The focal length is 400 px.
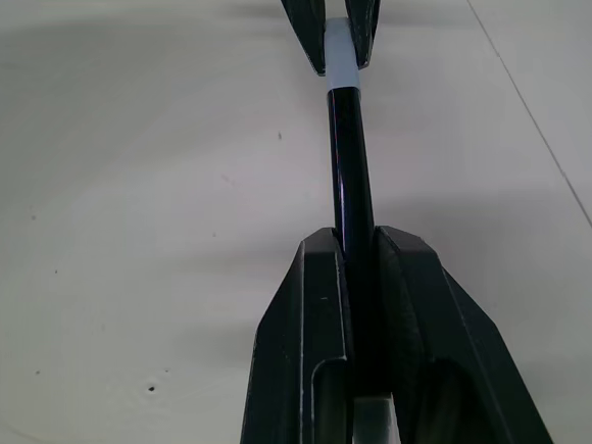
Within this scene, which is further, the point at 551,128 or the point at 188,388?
the point at 551,128

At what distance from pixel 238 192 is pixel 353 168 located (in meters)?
0.113

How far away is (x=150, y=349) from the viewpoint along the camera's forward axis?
16.2 centimetres

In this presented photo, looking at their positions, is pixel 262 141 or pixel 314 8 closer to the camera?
pixel 314 8

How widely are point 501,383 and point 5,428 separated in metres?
0.165

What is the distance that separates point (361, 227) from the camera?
0.297 feet

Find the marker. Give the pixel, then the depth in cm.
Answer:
(351, 180), 9.6 cm

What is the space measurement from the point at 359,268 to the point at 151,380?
112 mm

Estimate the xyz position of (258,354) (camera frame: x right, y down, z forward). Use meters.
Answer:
(-0.006, 0.020, 0.062)

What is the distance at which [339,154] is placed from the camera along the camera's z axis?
99 millimetres

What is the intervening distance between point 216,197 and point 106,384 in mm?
93

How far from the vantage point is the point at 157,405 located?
0.503 ft

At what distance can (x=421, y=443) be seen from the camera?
0.214 ft

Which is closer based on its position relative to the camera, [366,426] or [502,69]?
[366,426]

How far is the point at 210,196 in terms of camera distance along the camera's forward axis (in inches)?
7.80

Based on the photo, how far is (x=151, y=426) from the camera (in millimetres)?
150

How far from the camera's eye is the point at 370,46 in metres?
0.117

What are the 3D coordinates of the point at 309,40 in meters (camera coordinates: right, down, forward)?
(0.004, -0.055, 0.122)
